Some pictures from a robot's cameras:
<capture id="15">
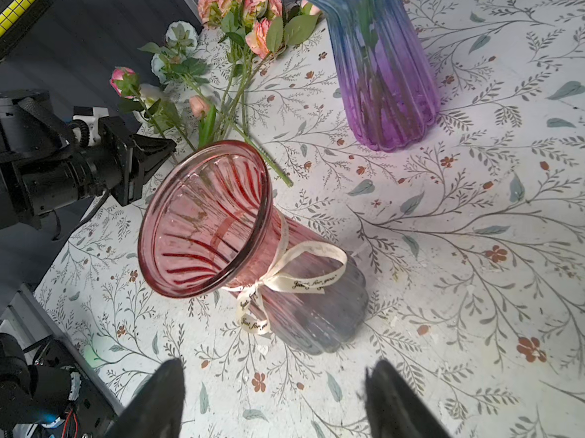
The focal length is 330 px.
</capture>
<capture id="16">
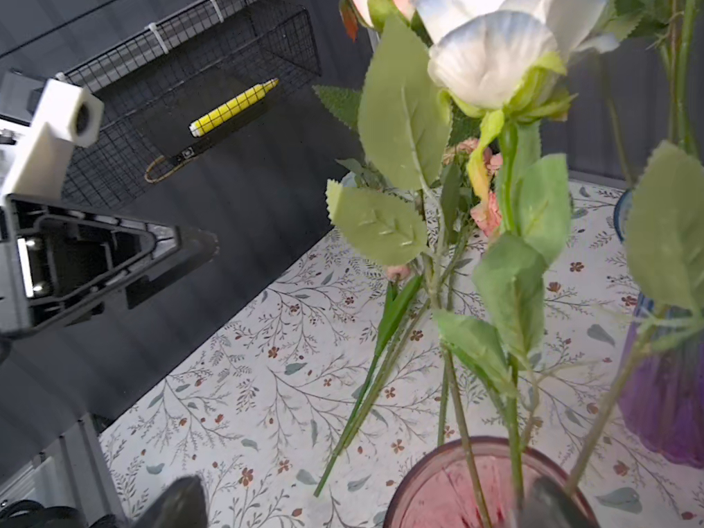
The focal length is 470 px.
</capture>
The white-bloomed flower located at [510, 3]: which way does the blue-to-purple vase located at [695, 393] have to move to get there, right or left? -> left
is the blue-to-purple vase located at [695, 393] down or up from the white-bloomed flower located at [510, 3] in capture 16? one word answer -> down
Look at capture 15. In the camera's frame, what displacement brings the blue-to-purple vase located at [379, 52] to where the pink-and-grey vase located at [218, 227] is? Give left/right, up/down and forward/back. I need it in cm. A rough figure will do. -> left by 14, then down by 14, then back by 5
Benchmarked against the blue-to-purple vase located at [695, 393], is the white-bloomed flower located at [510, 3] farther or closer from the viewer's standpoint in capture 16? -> closer
